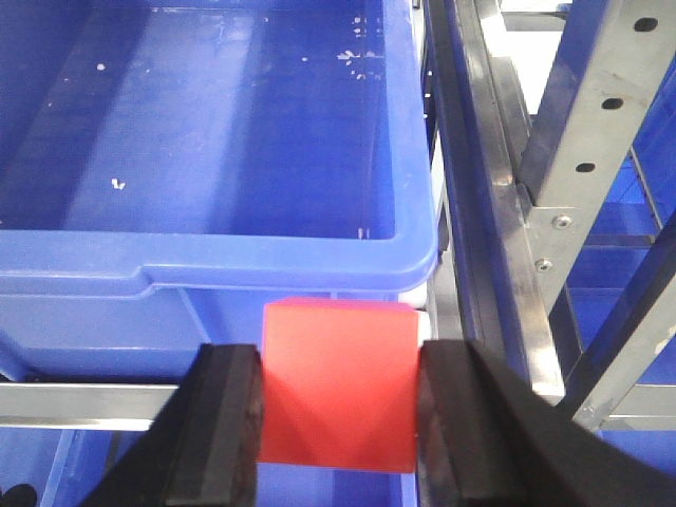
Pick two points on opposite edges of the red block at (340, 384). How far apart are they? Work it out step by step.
True span: about 3.1 cm
Endpoints: (264, 382), (416, 387)
Span in pixels = sqrt((416 - 264)^2 + (387 - 382)^2) = 152 px
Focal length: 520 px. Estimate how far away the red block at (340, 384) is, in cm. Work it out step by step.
Distance from the camera = focal length * true span / span in pixels = 520 * 3.1 / 152 = 10.6 cm
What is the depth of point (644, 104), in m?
0.325
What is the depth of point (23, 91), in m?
0.481
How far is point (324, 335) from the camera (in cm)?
10.6
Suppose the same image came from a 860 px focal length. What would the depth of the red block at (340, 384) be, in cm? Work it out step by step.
Distance from the camera = focal length * true span / span in pixels = 860 * 3.1 / 152 = 17.5 cm
